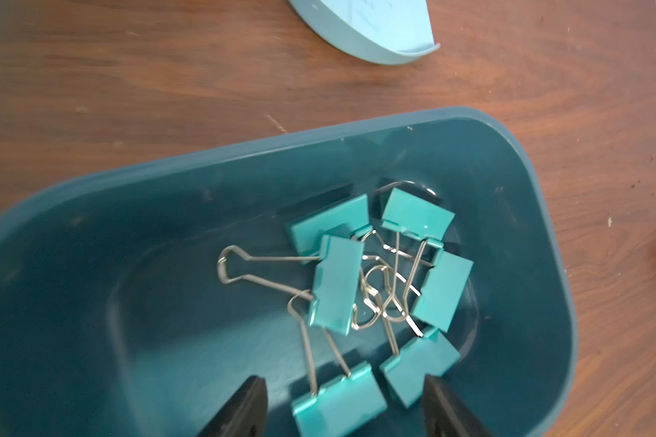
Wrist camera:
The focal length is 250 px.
So that the arms' paths don't cross, which object should the right-hand arm in the image handle, the blue clip @ 442,287 or the teal clip @ 342,252?
the blue clip
If the teal clip @ 342,252 and the blue clip @ 442,287 are sorted by x with reverse=True, which ends up last, the blue clip @ 442,287 or the teal clip @ 342,252?
the teal clip
If air were blown at the dark teal storage box @ 120,344 from the photo's middle outward, which way would the dark teal storage box @ 120,344 be pushed, right or left?
left
